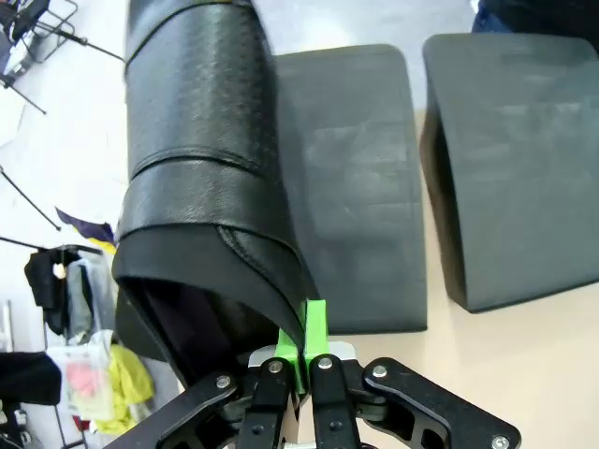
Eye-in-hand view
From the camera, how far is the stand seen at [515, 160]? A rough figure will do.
Roughly 25 centimeters.

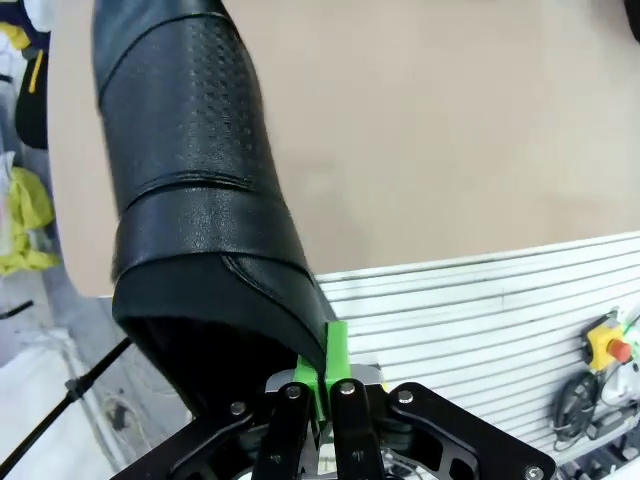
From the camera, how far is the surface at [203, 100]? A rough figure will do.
Roughly 12 centimeters.

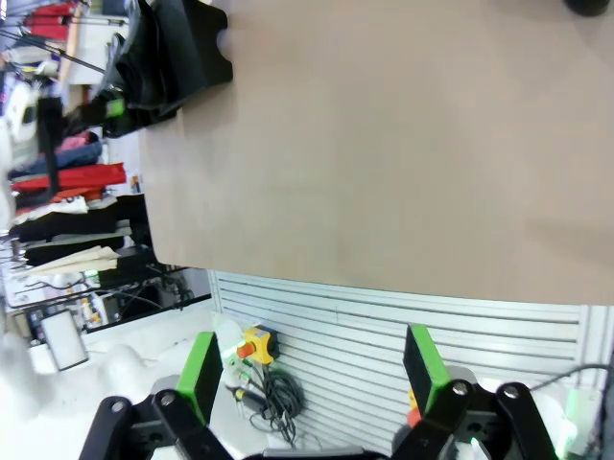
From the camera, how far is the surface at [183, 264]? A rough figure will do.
Roughly 88 centimeters.

